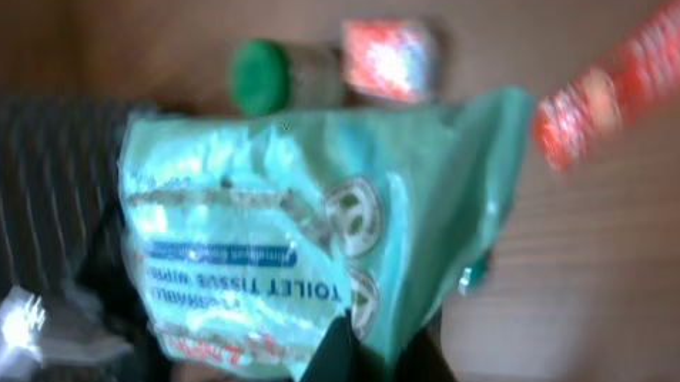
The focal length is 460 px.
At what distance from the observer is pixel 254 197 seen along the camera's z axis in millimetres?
98

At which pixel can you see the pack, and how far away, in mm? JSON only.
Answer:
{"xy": [302, 230], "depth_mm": 93}

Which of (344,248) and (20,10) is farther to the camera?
(20,10)

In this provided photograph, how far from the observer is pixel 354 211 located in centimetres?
8.4

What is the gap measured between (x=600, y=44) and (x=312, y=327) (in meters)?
0.284

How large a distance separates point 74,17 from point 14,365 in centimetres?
83.3

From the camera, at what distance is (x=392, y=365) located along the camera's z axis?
7.5cm

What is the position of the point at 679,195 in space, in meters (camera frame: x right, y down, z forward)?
(0.205, 0.003, 0.262)

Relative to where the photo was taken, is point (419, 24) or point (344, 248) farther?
point (419, 24)

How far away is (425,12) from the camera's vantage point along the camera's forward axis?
37.6 cm

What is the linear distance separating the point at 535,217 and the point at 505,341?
10.3 centimetres

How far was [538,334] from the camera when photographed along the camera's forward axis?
0.336m

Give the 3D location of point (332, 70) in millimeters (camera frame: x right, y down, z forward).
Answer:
(-6, -109, 417)

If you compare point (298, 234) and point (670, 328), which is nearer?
point (298, 234)

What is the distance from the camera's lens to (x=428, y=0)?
14.69 inches

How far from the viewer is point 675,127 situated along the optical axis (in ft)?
0.848

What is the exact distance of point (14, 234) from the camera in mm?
481

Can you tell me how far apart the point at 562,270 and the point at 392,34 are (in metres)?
0.226
